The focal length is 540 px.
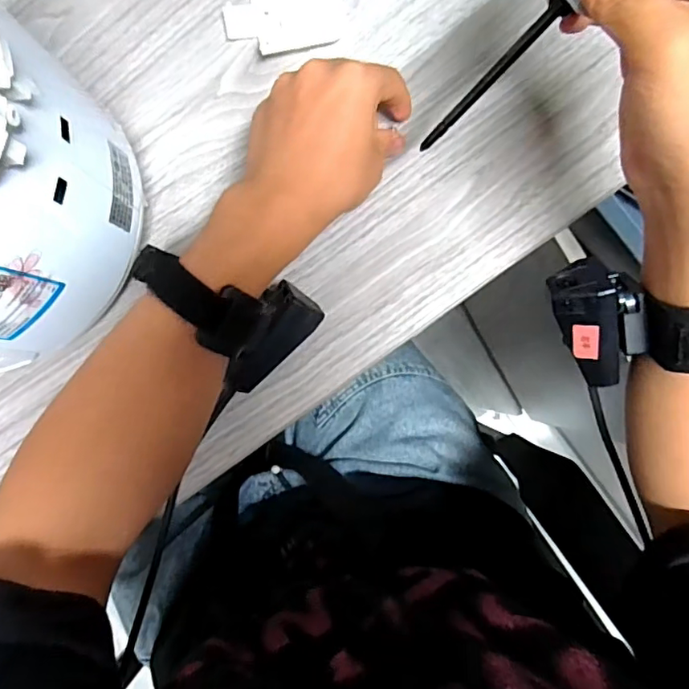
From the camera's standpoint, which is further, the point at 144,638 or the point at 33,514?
the point at 144,638

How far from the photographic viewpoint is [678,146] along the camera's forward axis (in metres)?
0.218

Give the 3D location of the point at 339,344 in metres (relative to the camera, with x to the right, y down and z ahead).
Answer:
(-0.004, 0.000, 0.353)

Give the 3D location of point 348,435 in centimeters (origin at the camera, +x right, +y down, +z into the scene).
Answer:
(0.4, 9.1, 54.0)

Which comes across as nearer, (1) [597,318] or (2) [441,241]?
(1) [597,318]

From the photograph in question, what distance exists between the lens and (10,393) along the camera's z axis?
36.8cm

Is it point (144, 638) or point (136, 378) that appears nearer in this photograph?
point (136, 378)

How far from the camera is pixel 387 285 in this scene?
1.156ft

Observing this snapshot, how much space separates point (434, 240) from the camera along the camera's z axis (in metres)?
0.353

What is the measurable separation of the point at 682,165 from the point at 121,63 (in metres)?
0.358

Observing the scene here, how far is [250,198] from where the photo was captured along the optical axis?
0.274 metres

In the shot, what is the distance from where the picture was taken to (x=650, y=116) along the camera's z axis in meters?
0.217

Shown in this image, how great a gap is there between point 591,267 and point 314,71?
0.177 meters

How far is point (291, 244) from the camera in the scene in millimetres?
274

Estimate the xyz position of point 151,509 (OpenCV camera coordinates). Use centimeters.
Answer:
(-10.7, 9.1, 29.3)

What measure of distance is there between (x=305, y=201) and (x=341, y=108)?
2.04 inches

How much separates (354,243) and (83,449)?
0.673 feet

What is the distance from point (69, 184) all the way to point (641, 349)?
0.307m

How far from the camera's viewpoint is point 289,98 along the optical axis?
0.924 ft

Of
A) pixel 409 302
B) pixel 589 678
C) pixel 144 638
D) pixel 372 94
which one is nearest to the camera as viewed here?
pixel 589 678

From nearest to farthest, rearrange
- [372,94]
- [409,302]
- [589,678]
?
[589,678] → [372,94] → [409,302]

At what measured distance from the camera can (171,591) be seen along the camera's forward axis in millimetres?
511

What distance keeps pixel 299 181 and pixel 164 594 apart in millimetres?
429
